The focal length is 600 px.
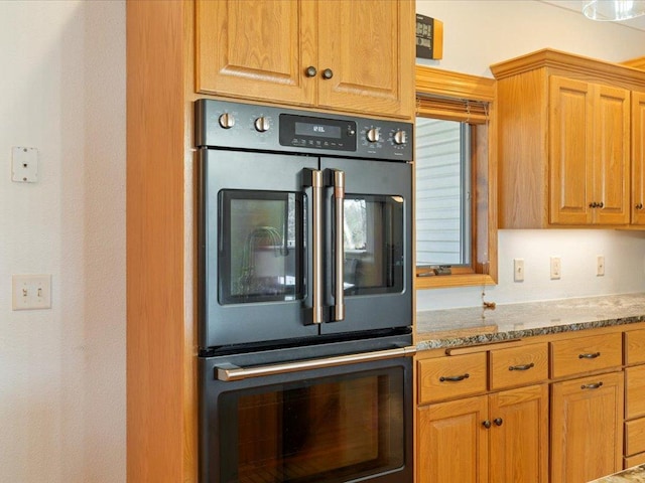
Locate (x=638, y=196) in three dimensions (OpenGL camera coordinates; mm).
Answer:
(1708, 242, -3268)

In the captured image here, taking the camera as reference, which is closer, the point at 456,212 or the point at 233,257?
the point at 233,257

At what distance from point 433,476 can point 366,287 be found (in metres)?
0.80

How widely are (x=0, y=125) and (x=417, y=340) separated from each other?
1.54 meters

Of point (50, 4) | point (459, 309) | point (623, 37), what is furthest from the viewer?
point (623, 37)

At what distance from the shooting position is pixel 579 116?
9.85ft

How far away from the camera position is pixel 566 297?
3439mm

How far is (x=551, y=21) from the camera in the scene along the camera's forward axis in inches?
133

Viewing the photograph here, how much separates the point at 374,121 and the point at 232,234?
600 millimetres

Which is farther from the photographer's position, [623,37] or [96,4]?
[623,37]

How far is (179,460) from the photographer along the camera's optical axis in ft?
5.25

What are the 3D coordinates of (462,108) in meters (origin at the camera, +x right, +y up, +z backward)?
(0.69, 0.66, -2.97)

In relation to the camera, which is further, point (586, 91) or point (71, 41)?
point (586, 91)

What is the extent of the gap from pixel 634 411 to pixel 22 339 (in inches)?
102

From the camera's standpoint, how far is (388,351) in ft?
6.17

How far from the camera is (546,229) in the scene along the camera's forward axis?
3092mm

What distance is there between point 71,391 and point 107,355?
160 millimetres

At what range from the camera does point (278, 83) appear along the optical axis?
5.67 feet

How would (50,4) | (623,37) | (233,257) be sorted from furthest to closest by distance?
(623,37)
(50,4)
(233,257)

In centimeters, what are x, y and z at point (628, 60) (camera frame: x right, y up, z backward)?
(183, 108, -361)

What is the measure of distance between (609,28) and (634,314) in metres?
1.85

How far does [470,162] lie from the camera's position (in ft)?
10.1

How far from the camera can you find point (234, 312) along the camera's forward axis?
161cm
